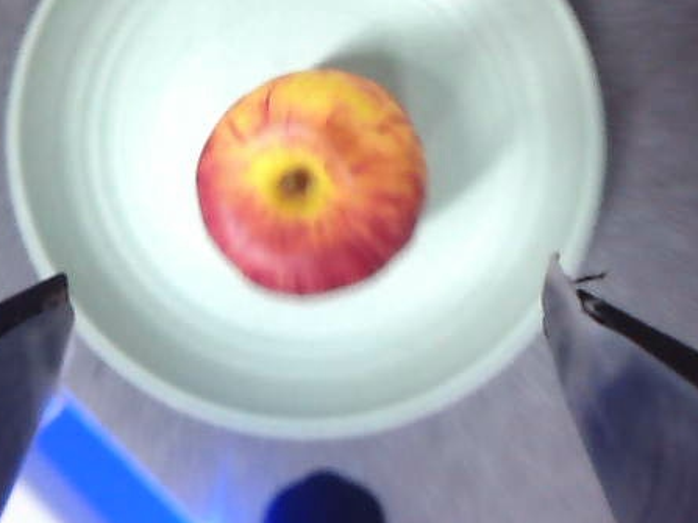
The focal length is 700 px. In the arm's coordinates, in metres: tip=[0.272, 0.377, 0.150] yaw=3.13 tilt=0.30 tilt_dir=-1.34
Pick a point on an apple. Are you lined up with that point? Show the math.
Apple: at (313, 167)
Where the gripper would land: (329, 234)
Error right in the picture ≈ -0.004 m
Error up in the picture ≈ 0.019 m
Picture right, in the arm's axes = (cos(yaw), sin(yaw)) = (cos(3.13), sin(3.13)) = (-1.000, 0.012)
Picture up, in the arm's axes = (-sin(yaw), cos(yaw)) = (-0.012, -1.000)
Move = error right * picture right + error up * picture up = -0.004 * (-1.000, 0.012) + 0.019 * (-0.012, -1.000) = (0.004, -0.019) m
New position = tip + move = (0.272, 0.377) + (0.004, -0.019) = (0.276, 0.358) m
Length of the move = sqrt(0.004^2 + (-0.019)^2) = 0.019 m
Lined up (within 0.02 m)? 0.019 < 0.02, so yes
